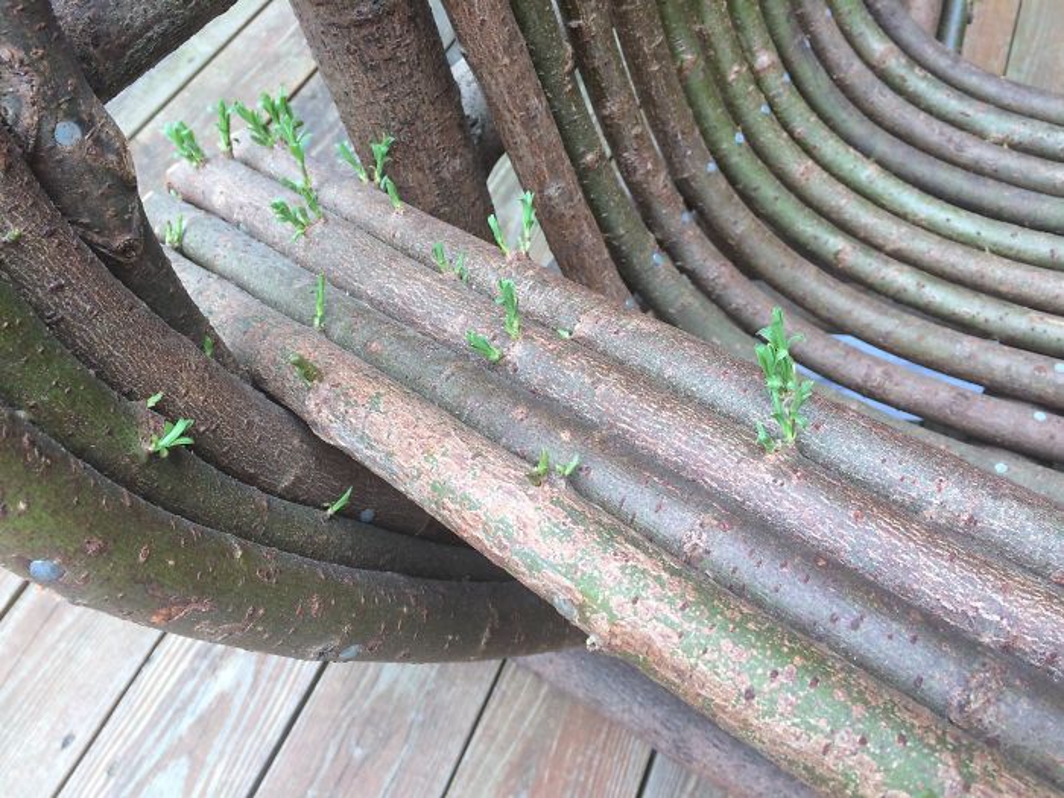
[request] Tell me the width of the weathered wood plank at [193, 724] in the real world.
[reply] Around 11.4cm.
[request] How wide does the green sprout at [782, 385] measure?
[reply] Around 2.2cm.
[request] Any idea how far the weathered wood plank at [193, 724] is from the green sprout at [782, 385]?
[reply] Around 53.9cm.
[request] Estimate the physical length of the green sprout at [782, 385] from the picture.
[reply] Around 6.3cm.
